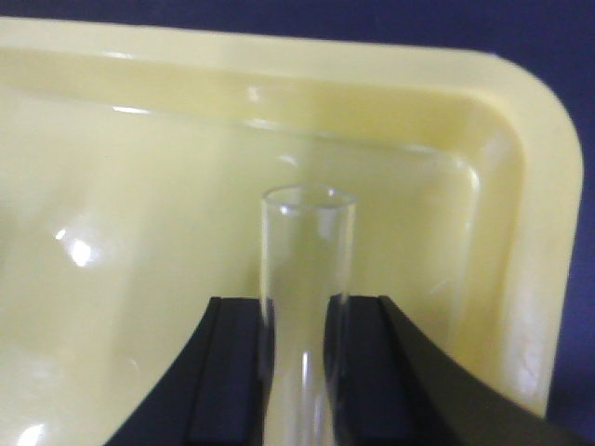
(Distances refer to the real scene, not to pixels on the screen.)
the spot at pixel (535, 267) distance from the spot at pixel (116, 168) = 0.175 m
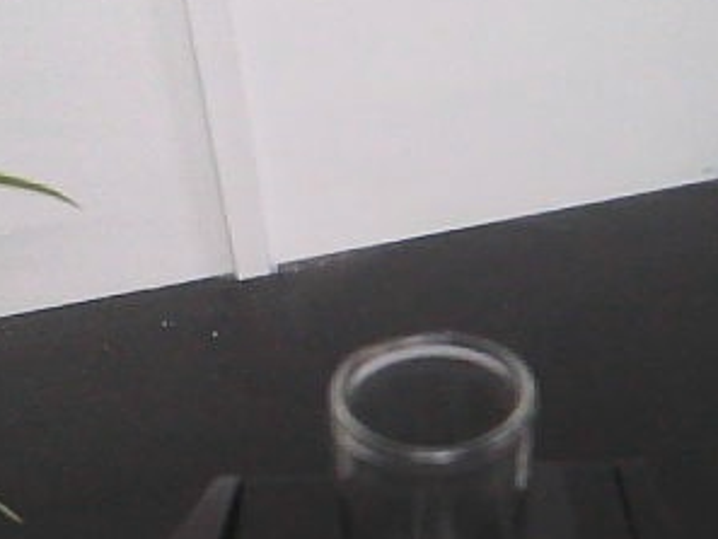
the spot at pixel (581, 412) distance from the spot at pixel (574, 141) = 0.283 m
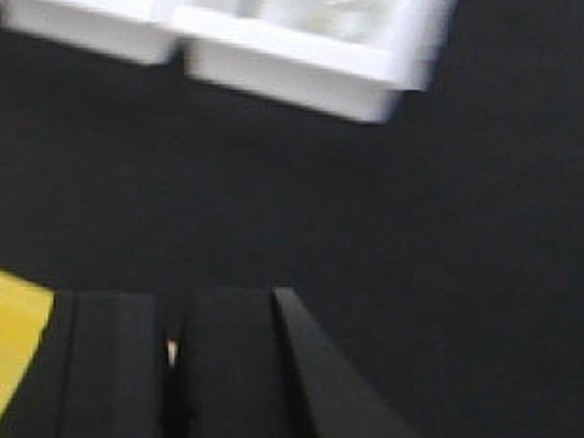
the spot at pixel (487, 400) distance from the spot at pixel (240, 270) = 0.139 m
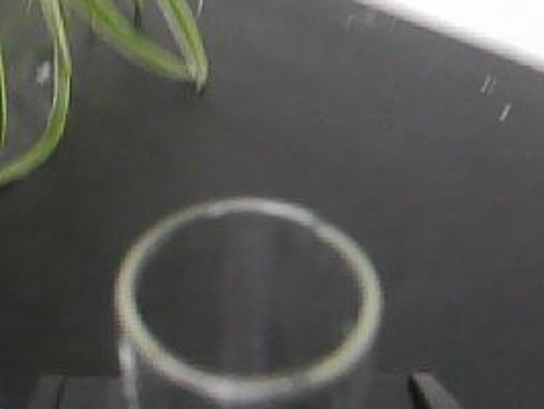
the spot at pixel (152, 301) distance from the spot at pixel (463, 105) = 0.624 m
